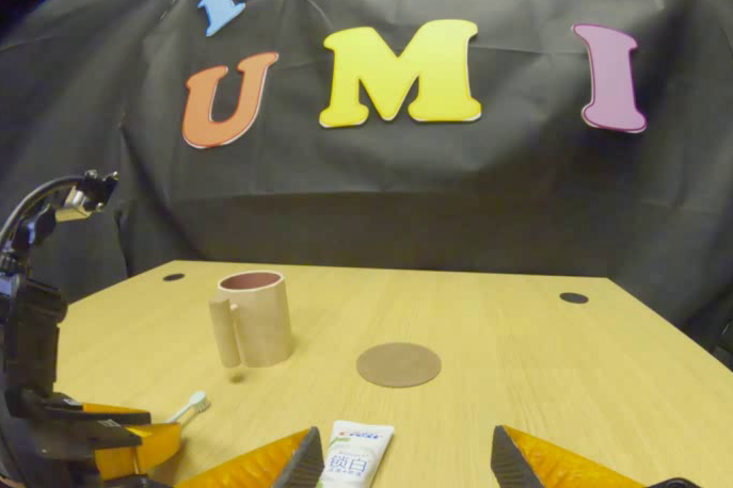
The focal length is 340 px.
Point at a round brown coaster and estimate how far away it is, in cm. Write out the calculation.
Location: (398, 363)
Edge pixels: (356, 365), (441, 365)
Span in pixels = 441 - 356 = 85 px
True span ≈ 9.4 cm
Depth = focal length × true span / span in pixels = 340 × 9.4 / 85 = 37.6 cm
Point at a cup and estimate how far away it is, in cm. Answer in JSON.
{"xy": [252, 324], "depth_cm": 33.9}
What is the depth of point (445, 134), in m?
0.646
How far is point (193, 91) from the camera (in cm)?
70.8
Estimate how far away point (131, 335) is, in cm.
38.8
